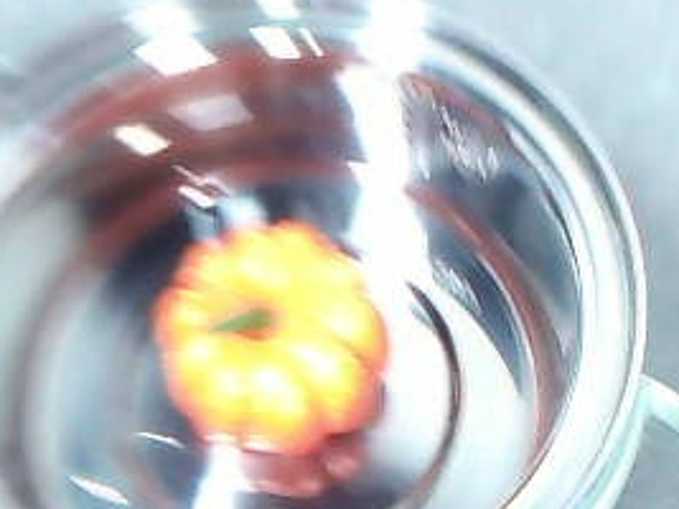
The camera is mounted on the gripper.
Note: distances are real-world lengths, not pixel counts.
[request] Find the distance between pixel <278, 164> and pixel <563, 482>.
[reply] The distance separating pixel <278, 164> and pixel <563, 482> is roughly 0.179 m.
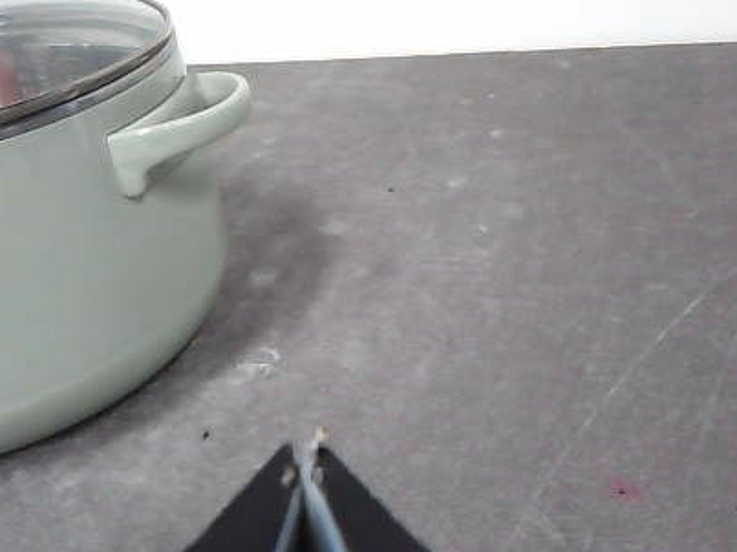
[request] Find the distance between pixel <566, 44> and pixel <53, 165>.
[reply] The distance separating pixel <566, 44> and pixel <53, 165> is roughly 0.567 m.
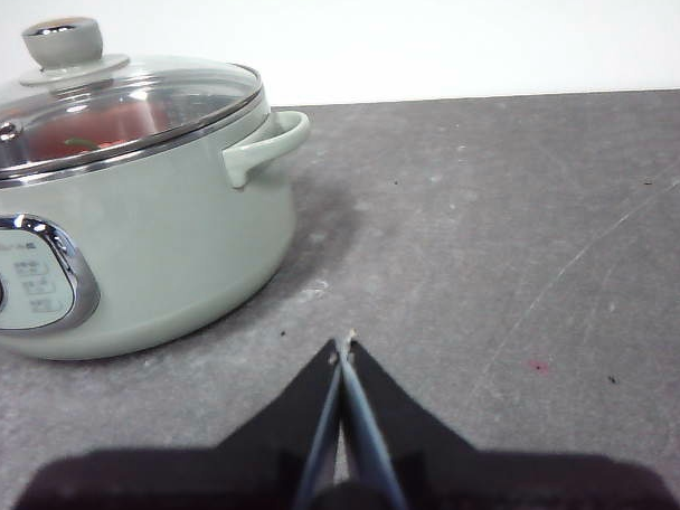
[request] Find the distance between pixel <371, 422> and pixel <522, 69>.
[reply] The distance separating pixel <371, 422> and pixel <522, 69> is roughly 0.715 m.
